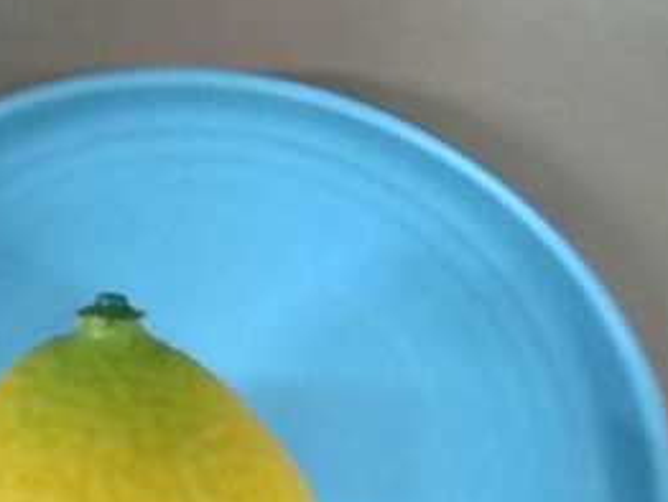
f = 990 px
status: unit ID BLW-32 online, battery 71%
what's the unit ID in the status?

The unit ID is BLW-32.

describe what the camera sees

A yellow lemon with a greenish top sits on a round blue plate, which rests on a plain grey-brown surface.

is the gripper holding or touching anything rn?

No gripper visible, so can't tell

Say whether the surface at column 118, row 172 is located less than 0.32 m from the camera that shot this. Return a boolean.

True

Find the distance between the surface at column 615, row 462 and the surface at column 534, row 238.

It's about 0.051 m.

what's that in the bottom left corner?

It's a yellow fruit with a green stem end, most likely a lemon.

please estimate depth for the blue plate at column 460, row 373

About 0.207 m.

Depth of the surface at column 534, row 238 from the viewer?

0.188 m or so.

